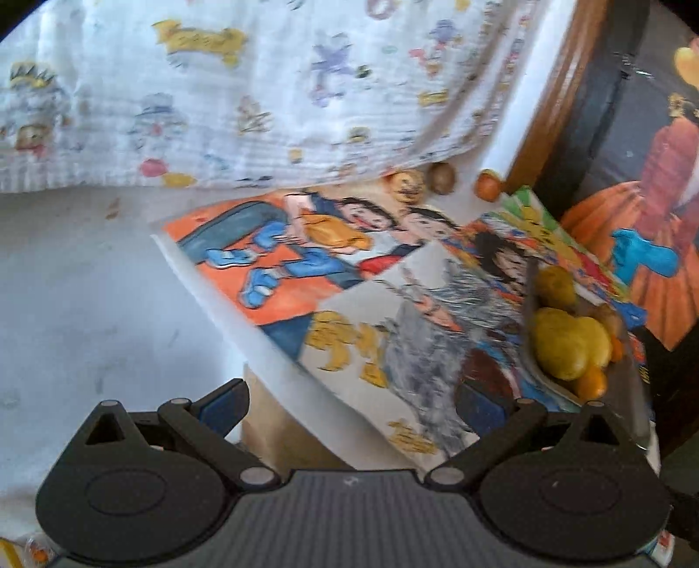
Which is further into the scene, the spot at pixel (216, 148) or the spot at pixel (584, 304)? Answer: the spot at pixel (584, 304)
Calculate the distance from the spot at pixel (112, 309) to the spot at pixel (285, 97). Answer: around 256 mm
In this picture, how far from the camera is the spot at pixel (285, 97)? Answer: around 230 mm
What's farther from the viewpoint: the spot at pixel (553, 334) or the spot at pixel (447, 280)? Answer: the spot at pixel (447, 280)
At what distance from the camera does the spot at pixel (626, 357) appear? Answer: around 325 mm
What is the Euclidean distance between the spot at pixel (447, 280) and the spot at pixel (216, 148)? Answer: around 248 mm
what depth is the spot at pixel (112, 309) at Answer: around 257 mm
